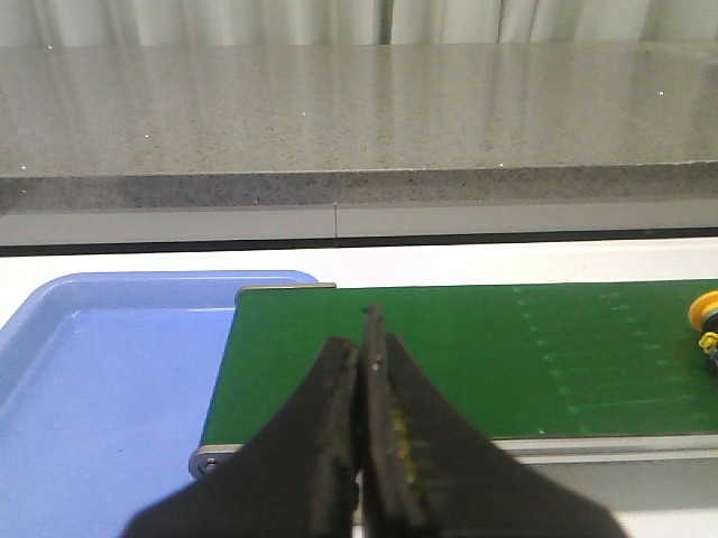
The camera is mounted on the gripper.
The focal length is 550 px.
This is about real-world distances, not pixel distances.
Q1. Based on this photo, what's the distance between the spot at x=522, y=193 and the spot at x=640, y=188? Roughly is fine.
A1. 12 cm

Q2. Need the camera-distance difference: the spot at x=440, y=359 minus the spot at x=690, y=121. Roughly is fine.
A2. -30 cm

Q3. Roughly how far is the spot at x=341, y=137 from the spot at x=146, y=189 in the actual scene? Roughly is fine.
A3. 23 cm

